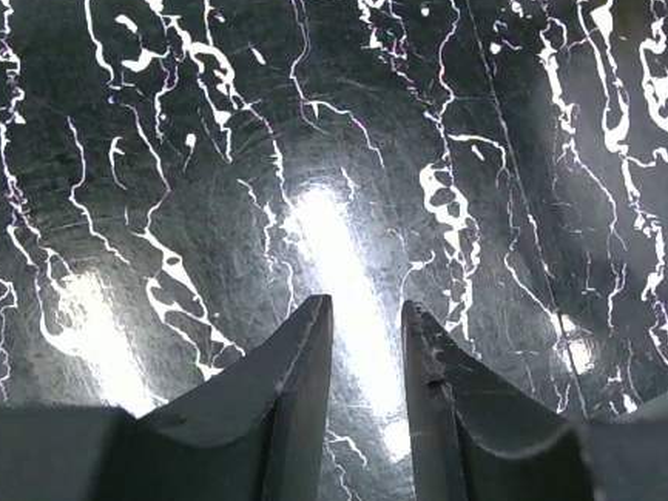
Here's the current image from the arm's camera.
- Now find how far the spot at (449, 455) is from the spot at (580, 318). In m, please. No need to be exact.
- approximately 0.34 m
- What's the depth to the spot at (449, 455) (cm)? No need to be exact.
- approximately 7 cm
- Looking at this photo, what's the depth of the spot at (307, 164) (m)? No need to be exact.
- approximately 0.34 m
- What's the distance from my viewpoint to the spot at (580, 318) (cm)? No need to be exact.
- approximately 38 cm
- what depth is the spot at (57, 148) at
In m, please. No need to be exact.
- approximately 0.32 m
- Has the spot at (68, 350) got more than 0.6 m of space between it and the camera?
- no
